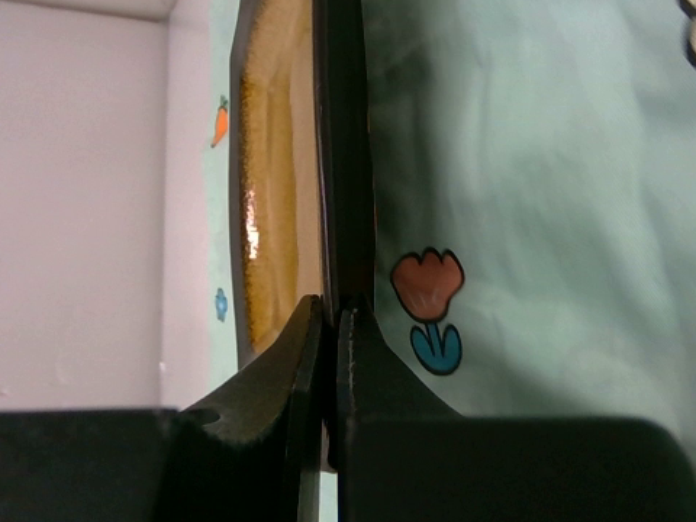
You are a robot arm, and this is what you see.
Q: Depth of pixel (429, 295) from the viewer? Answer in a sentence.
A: In camera coordinates, pixel (429, 295) has a depth of 16.3 cm.
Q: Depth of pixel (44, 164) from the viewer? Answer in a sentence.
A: In camera coordinates, pixel (44, 164) has a depth of 69.8 cm.
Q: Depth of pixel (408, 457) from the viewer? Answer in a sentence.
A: In camera coordinates, pixel (408, 457) has a depth of 3.2 cm.
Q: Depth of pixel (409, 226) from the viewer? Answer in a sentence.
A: In camera coordinates, pixel (409, 226) has a depth of 17.3 cm.
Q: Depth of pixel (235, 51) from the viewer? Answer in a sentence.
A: In camera coordinates, pixel (235, 51) has a depth of 29.5 cm.
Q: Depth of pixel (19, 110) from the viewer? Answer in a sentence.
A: In camera coordinates, pixel (19, 110) has a depth of 68.6 cm.
